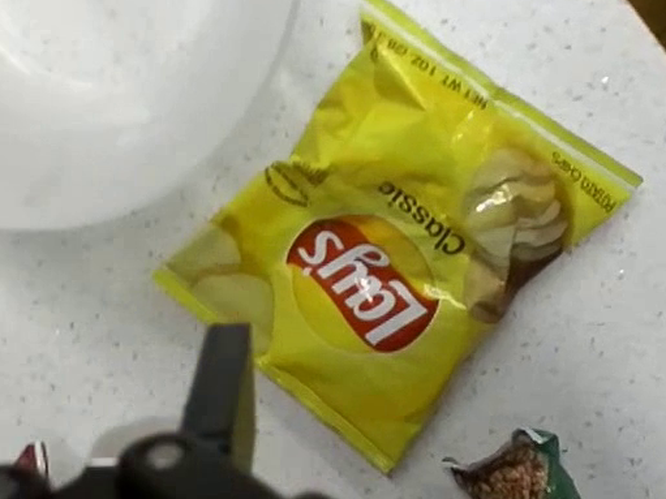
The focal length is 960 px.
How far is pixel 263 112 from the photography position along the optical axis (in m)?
0.41

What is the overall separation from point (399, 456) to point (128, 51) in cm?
20.8

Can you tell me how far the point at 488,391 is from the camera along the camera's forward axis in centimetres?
42.4

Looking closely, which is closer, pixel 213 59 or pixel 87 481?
pixel 87 481

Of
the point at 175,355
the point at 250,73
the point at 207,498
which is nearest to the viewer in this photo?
the point at 207,498

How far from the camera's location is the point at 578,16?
390 millimetres

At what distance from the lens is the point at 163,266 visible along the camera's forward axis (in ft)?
1.34

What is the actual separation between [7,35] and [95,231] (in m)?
0.09

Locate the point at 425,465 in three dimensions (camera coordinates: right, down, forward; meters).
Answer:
(0.042, 0.098, 0.432)

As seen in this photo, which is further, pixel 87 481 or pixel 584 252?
pixel 584 252

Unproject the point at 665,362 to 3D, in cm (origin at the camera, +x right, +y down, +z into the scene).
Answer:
(14.4, 4.9, 41.4)

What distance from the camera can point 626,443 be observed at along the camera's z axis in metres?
0.42

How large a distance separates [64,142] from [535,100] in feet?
0.64

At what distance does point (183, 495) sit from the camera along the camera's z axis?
10.8cm

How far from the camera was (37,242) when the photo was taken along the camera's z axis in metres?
0.43

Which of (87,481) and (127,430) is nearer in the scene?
(87,481)

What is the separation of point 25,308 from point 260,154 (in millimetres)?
131

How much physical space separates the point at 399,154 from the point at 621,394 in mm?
150

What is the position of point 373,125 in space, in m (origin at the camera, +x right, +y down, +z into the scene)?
(0.016, -0.048, 0.372)

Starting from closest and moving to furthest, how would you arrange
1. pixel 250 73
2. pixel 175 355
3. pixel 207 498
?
pixel 207 498, pixel 250 73, pixel 175 355

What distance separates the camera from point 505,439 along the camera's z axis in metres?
0.43

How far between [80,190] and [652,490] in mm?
278

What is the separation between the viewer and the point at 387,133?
0.37m
